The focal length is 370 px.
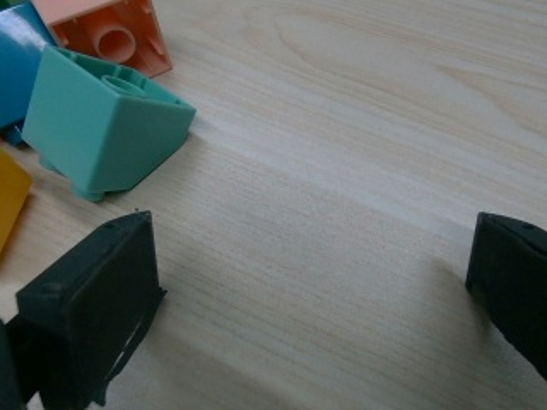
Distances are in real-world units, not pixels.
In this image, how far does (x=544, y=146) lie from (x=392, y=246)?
0.067 metres

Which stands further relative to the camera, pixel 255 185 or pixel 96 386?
pixel 255 185

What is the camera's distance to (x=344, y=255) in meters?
0.105

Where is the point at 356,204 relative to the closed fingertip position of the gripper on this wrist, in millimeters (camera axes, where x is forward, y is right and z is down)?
(1, 15, -7)

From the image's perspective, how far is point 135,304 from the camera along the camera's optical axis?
7.7 cm

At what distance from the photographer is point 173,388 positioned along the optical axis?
0.090 meters

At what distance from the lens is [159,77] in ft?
0.459

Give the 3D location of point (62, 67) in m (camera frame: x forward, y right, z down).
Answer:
(0.099, -0.056, -0.037)

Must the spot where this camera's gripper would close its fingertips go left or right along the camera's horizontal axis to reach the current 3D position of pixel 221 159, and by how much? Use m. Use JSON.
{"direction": "left", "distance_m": 0.028}

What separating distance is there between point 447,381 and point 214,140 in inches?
3.80

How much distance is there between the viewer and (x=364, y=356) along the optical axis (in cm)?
9.2

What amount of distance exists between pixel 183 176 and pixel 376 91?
0.076 meters

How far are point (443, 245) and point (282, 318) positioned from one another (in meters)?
0.051

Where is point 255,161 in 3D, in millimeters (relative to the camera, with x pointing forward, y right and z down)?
(121, -6, -14)

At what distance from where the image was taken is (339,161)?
0.121m

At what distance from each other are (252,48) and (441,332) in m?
0.120

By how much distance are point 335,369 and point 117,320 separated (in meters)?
0.053

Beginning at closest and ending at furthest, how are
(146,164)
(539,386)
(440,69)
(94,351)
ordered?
(94,351)
(539,386)
(146,164)
(440,69)

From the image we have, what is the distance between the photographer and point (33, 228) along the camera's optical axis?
11.1cm

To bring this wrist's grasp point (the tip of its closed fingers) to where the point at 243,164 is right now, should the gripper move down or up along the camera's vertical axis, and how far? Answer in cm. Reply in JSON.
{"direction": "up", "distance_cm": 1.9}

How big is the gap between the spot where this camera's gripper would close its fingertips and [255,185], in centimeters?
2.1

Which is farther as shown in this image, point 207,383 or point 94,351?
point 207,383

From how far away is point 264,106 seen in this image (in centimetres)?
13.2

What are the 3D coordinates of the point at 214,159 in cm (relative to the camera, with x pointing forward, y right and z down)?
(12.2, -1.9, -1.5)

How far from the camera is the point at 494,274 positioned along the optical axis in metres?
0.079

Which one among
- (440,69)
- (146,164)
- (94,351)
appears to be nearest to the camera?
(94,351)
